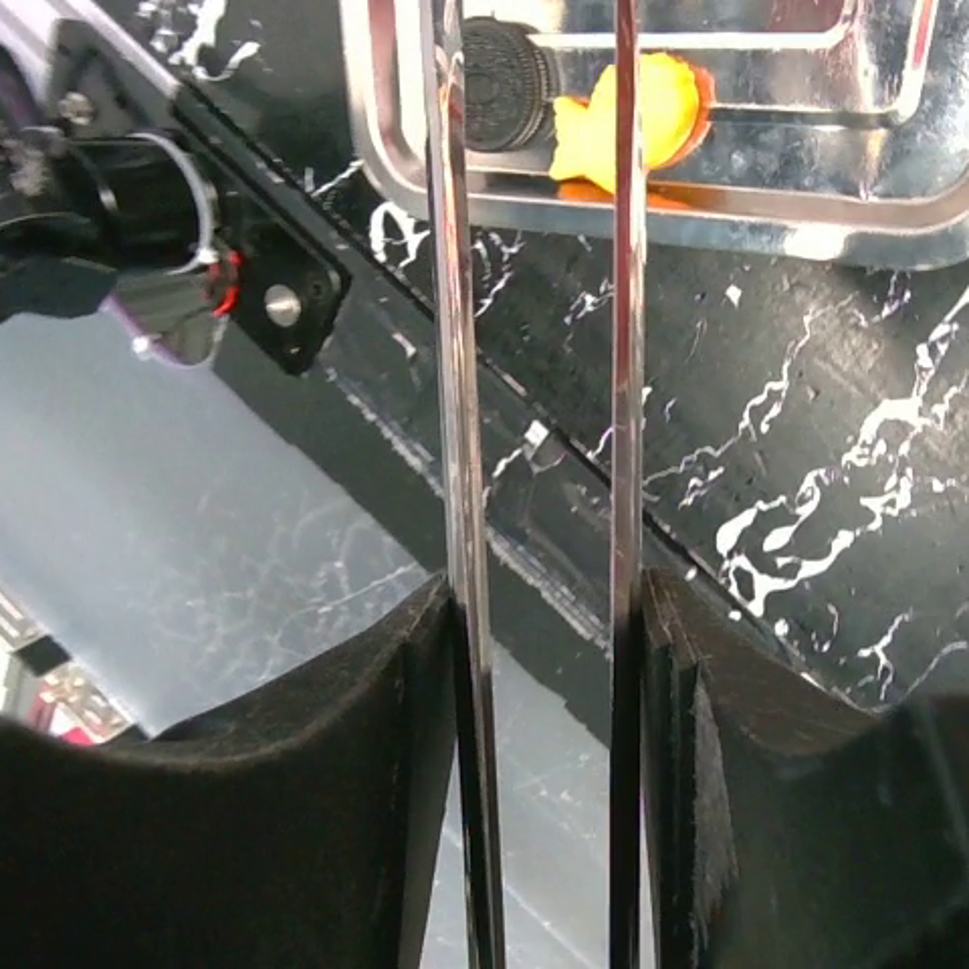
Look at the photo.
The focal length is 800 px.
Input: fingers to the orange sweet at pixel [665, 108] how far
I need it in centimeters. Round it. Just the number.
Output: 19
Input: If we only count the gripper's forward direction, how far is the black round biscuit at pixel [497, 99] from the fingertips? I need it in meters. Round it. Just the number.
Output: 0.22
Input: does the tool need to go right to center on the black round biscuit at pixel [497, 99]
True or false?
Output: false
